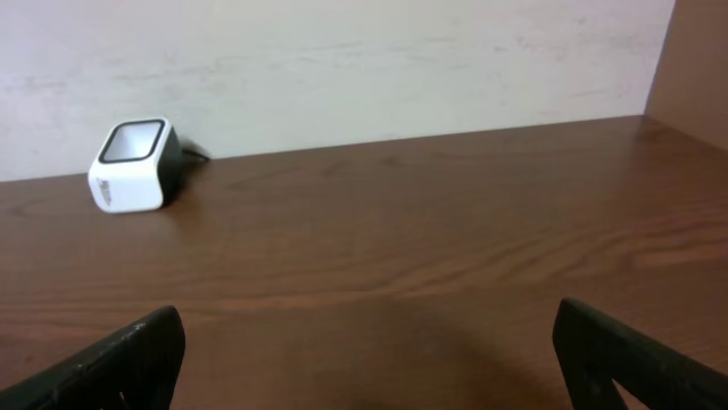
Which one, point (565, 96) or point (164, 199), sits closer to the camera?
point (164, 199)

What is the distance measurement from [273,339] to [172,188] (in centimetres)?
30.9

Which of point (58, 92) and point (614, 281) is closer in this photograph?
point (614, 281)

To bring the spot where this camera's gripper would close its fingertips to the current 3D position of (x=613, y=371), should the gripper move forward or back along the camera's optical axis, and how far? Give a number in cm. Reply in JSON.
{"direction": "back", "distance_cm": 2.0}

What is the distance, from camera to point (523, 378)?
9.79 inches

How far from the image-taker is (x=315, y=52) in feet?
1.747

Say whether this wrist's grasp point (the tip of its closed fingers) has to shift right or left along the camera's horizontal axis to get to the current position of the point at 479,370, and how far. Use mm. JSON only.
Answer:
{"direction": "right", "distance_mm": 83}

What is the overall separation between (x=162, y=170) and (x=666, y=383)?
1.686 feet

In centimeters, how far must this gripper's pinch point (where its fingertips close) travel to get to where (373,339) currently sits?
20.3

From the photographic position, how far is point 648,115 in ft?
2.022

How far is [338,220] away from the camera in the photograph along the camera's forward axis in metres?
0.428

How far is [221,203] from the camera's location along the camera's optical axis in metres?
0.482

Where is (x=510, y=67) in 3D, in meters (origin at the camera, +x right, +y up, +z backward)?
(0.232, 0.210, -0.568)

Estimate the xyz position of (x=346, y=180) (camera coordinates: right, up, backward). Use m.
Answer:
(-0.020, 0.031, -0.508)

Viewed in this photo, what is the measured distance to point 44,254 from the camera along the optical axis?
0.413 meters

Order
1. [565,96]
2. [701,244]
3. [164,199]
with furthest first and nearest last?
[565,96], [164,199], [701,244]

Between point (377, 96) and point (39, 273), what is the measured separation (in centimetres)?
47.5

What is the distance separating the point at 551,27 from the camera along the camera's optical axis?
1.785ft

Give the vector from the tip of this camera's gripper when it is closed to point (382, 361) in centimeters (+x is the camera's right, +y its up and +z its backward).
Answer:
(1.6, -8.0, -17.4)

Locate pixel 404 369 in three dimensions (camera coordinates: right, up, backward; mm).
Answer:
(31, -118, -261)

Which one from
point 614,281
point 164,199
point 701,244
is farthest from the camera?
point 164,199

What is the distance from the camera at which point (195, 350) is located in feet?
0.948

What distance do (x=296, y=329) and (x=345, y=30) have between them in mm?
413

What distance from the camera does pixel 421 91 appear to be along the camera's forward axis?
576 mm

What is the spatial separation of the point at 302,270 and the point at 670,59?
2.107 ft

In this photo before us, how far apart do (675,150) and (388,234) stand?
0.437 metres

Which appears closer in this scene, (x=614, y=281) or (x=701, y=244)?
(x=614, y=281)
